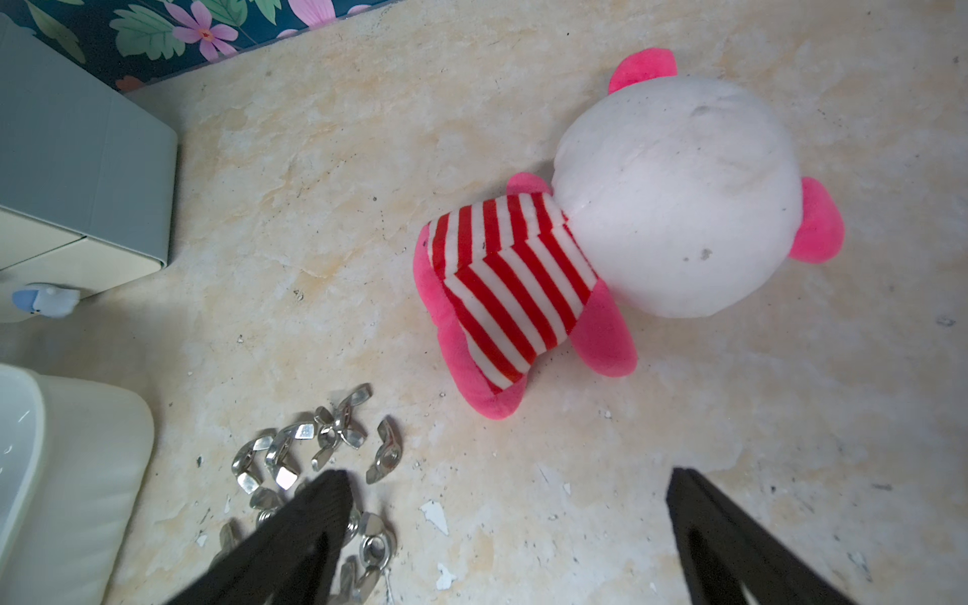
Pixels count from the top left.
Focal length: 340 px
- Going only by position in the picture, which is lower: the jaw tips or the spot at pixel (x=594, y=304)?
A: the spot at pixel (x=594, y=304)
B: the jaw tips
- B
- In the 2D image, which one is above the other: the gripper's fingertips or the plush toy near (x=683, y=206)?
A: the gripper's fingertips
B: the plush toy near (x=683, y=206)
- B
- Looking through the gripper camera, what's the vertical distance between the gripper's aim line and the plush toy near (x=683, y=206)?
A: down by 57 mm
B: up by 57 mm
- B
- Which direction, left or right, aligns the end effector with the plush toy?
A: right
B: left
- A
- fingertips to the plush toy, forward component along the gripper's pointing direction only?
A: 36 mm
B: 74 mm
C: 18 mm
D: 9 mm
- B
